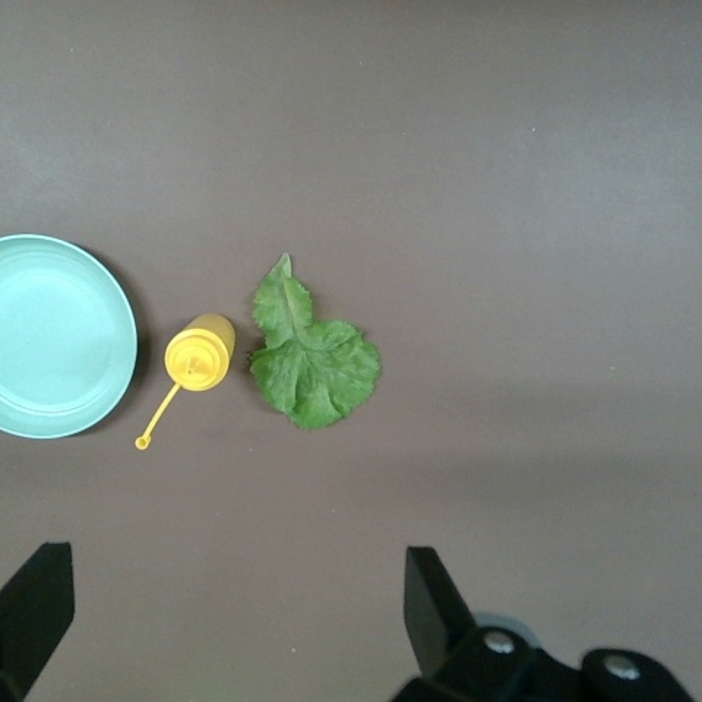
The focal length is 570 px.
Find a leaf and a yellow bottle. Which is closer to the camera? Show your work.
Leaf: pixel (315, 369), depth ≈ 55.4 cm
Yellow bottle: pixel (198, 354), depth ≈ 41.0 cm
Compare the depths: 41.0 < 55.4
Answer: yellow bottle
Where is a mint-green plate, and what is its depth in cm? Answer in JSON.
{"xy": [35, 340], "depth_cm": 56.2}
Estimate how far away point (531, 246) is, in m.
0.54
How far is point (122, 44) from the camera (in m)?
0.52
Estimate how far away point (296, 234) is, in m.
0.54
